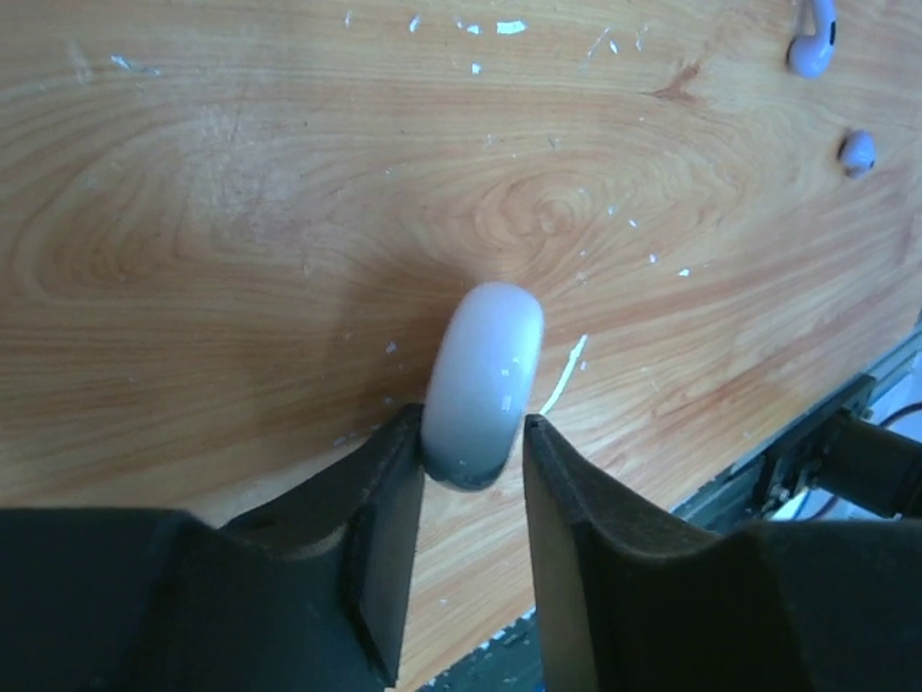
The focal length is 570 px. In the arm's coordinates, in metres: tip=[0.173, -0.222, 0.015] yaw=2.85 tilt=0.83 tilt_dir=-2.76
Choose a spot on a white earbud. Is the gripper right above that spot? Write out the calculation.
White earbud: at (856, 152)
Where the gripper would land: (442, 405)
Gap right in the picture ≈ 0.241 m
Gap up in the picture ≈ 0.064 m
Picture right, in the arm's axes = (cos(yaw), sin(yaw)) = (cos(2.85), sin(2.85)) = (-0.958, 0.287)
Picture up, in the arm's axes = (-sin(yaw), cos(yaw)) = (-0.287, -0.958)
Move = gap right × picture right + gap up × picture up = 0.241 × (-0.958, 0.287) + 0.064 × (-0.287, -0.958) = (-0.249, 0.008) m
Goal = tip + move = (0.173, -0.222) + (-0.249, 0.008) = (-0.076, -0.214) m
Length of the move = √((-0.249)² + 0.008²) = 0.249 m
Lined up (within 0.02 m)? 0.249 ≥ 0.02, so no
